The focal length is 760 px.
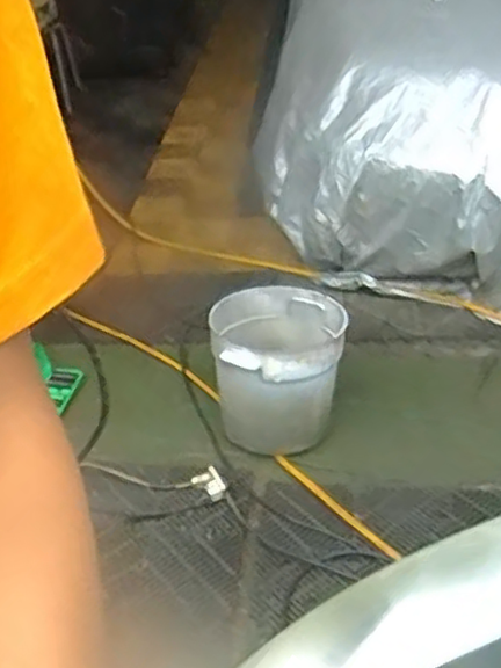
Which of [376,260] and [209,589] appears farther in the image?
[376,260]

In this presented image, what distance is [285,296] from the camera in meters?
1.922

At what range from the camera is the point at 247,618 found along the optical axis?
1.450 meters

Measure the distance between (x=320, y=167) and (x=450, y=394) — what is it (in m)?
0.750

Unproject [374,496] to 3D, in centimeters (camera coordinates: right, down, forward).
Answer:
(27.4, 36.6, 169.8)

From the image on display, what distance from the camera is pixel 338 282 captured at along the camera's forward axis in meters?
2.443

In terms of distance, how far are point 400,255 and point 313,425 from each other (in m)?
0.759

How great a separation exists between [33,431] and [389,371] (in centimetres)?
185.9

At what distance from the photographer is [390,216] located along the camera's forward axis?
7.270ft

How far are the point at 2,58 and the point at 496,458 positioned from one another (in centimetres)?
173.9

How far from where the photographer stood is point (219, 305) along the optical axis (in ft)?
6.079

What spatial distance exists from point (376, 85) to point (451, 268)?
556 mm

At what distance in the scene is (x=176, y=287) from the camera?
2567 mm

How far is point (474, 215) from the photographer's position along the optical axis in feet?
6.773

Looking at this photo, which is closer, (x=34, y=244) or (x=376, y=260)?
(x=34, y=244)

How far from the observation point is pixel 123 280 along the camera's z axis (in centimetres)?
254.1

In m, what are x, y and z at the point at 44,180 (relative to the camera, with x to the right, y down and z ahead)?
(-0.076, -0.056, 0.282)

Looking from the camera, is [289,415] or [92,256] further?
[289,415]

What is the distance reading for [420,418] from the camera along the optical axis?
78.12 inches

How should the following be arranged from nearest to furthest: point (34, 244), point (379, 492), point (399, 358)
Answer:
point (34, 244) → point (379, 492) → point (399, 358)

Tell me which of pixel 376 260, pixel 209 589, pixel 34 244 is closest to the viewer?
pixel 34 244

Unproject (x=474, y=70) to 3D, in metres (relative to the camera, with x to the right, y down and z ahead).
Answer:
(0.583, -0.685, 2.146)

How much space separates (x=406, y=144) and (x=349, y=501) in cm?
100.0
